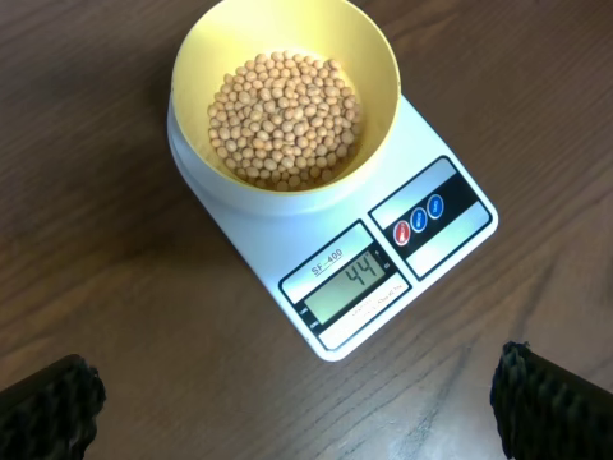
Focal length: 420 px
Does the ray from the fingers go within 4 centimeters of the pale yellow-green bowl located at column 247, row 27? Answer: no
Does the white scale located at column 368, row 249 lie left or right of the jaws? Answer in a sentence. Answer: Relative to my fingers, the white scale located at column 368, row 249 is on my right.
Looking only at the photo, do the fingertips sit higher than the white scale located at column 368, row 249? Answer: No.
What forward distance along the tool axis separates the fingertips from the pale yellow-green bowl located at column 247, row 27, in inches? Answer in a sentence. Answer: The along-axis distance from the fingertips to the pale yellow-green bowl located at column 247, row 27 works out to 7.8 inches.
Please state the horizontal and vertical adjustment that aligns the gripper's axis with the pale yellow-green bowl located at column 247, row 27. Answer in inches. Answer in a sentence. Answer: Aligning the claw with the pale yellow-green bowl located at column 247, row 27 in gripper coordinates takes 1.1 inches left and 2.8 inches up.
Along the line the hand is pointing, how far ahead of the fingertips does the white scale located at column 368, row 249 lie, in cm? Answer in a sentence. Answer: The along-axis distance from the fingertips to the white scale located at column 368, row 249 works out to 16.2 centimeters.
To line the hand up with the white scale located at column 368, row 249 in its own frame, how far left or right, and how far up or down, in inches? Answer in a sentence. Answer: To line the gripper up with the white scale located at column 368, row 249 in its own frame, it should move 1.8 inches right and 2.2 inches down.
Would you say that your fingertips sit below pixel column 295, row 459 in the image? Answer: No.
